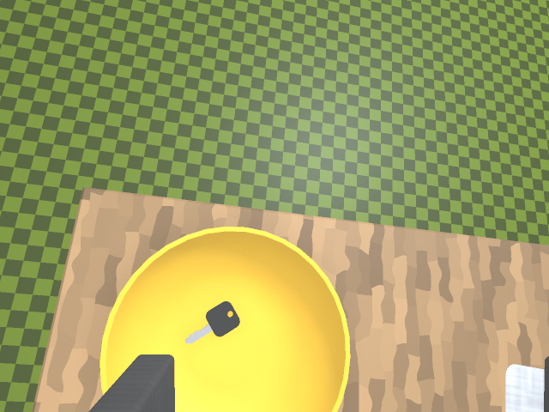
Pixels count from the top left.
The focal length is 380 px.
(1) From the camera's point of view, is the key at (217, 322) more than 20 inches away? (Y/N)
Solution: N
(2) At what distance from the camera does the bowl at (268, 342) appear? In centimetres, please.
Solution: 26.1 centimetres
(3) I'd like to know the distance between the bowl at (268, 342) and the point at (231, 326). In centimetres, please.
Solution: 2.8 centimetres
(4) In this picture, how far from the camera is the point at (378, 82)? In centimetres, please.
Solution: 113.6 centimetres
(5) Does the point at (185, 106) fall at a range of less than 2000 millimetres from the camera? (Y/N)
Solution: Y
